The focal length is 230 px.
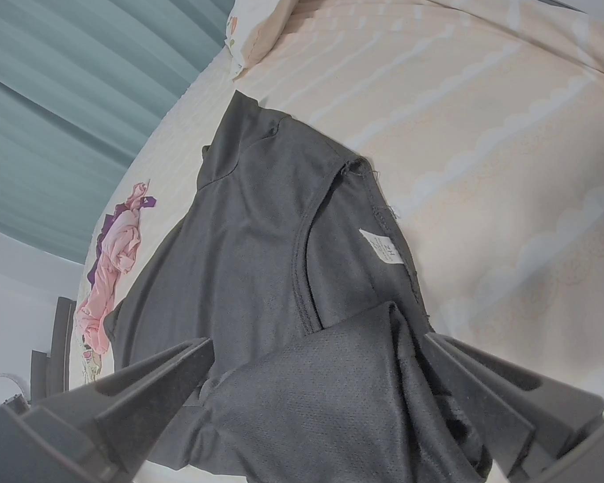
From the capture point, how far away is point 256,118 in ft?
0.95

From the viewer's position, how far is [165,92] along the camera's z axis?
1151 mm

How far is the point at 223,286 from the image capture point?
0.23 m

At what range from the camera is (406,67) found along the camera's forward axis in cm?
18.6

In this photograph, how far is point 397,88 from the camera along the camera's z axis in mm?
184

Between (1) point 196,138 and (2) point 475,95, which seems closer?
(2) point 475,95

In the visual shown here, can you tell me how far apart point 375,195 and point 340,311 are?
0.272 ft

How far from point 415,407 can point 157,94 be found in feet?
5.74

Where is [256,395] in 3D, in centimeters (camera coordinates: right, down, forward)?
(-3.6, 11.9, 15.9)

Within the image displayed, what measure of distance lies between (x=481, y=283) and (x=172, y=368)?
146mm

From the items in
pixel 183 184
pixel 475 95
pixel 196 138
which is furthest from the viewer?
pixel 196 138

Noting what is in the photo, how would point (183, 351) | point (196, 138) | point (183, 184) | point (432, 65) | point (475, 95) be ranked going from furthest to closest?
point (196, 138) > point (183, 184) > point (432, 65) > point (475, 95) > point (183, 351)

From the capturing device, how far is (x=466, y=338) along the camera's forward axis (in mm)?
100

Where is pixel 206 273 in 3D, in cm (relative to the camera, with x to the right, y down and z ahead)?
(-10.7, 3.6, 24.6)

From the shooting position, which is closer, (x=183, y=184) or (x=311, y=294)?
(x=311, y=294)

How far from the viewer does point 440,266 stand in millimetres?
121

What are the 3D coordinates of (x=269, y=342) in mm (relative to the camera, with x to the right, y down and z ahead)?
(-25, 78, 170)

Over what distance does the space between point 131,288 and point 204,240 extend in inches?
9.57

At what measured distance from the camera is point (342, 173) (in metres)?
0.17

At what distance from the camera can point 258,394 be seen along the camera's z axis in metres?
0.16

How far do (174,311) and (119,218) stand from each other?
40.5 cm

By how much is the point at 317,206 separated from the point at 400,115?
11.0 centimetres

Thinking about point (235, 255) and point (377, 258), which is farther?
point (235, 255)
